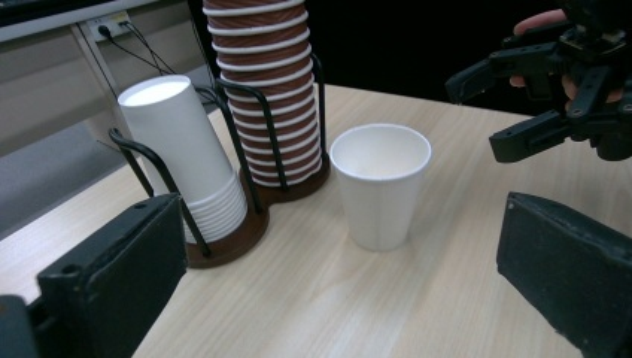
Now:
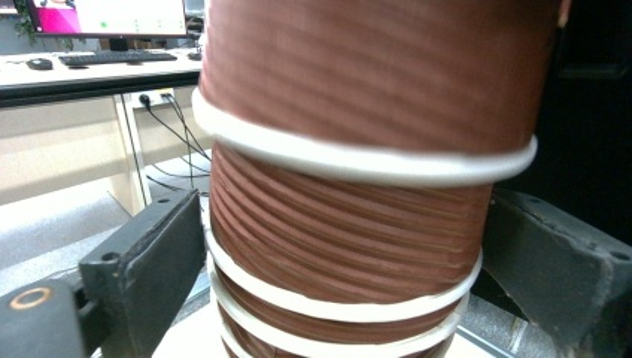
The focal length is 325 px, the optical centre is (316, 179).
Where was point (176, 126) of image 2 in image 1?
[144, 53]
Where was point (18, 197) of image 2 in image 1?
[19, 145]
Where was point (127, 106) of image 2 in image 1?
[89, 41]
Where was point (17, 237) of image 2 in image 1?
[30, 192]
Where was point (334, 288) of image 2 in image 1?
out of view
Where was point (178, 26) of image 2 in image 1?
out of view
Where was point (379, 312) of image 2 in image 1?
out of view
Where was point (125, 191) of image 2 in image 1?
hidden
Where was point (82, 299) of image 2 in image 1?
on the gripper
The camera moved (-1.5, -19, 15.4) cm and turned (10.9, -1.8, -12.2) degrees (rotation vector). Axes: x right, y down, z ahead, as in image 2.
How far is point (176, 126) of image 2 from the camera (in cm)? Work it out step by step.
Same point in image 1: (144, 53)
Lens distortion: small
Corrected for the turn = (144, 53) rotated by (-10.9, 1.8, 12.2) degrees = (189, 92)
Disparity in y = 92 - 126 = -34 px
Pixels from centre = 92 - 179 = -87 px
Depth = (focal length * move down - pixels from centre * move ahead) / disparity = (325 * (-19) - (-87) * 15.4) / (-34) = (-6175 - (-1339.8)) / (-34) = -4835.2 / (-34) = 142.2 cm
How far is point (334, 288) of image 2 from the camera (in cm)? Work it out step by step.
Same point in image 1: out of view, so can't triangulate
Depth ~ 6.0 cm
